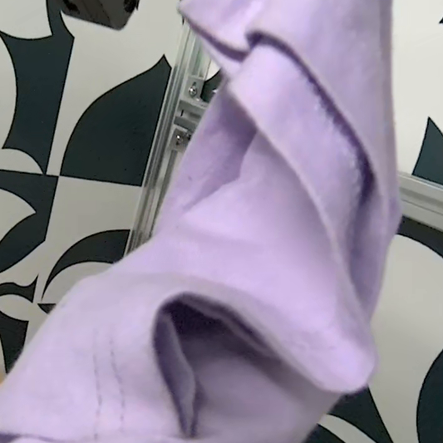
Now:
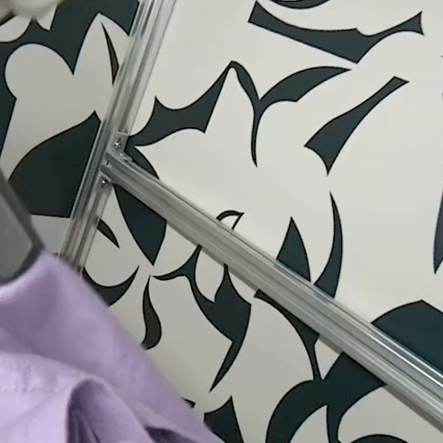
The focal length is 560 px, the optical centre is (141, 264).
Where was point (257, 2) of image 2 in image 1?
out of view
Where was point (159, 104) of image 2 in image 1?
hidden
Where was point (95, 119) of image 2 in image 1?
[164, 64]
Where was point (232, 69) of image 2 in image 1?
out of view
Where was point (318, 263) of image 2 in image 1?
out of view
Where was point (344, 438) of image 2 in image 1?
out of view
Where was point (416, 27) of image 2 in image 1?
out of view
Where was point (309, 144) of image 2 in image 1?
out of view
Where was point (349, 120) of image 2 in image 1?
out of view
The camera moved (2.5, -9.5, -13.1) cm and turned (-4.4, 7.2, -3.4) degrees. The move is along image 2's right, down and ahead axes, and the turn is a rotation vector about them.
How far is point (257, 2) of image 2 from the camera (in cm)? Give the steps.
In image 1: out of view, so can't triangulate
Estimated depth ≈ 67.7 cm
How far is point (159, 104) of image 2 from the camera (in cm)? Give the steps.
In image 1: hidden, so can't triangulate
Estimated depth ≈ 79.9 cm
